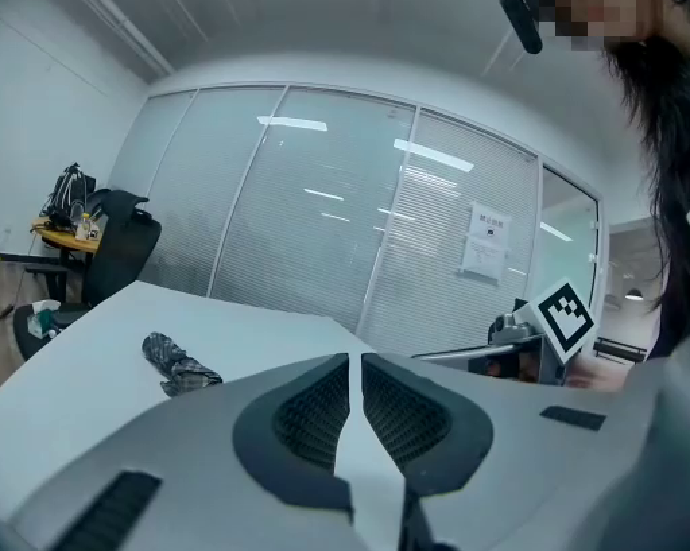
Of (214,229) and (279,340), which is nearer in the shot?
(279,340)

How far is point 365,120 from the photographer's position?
4.042 feet

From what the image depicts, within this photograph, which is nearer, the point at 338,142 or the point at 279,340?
the point at 279,340

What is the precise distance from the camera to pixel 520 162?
1144 millimetres

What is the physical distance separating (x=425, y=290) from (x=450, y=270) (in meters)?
0.215

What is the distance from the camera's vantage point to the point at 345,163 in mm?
1250

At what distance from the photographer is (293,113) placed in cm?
126.9

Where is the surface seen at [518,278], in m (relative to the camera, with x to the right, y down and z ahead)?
(1.213, 0.044, 1.172)

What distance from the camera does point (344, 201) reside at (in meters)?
1.256

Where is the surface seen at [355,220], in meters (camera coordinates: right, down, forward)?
(0.063, -0.350, 1.254)

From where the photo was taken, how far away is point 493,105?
3.754 feet

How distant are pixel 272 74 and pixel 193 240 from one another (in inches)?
63.27

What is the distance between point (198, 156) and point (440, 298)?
7.079ft

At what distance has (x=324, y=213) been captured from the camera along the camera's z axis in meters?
1.266

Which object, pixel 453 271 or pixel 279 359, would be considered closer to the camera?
pixel 279 359

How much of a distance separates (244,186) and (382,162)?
98.9 cm

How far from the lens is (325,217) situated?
126.7cm

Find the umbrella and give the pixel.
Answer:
(178, 367)
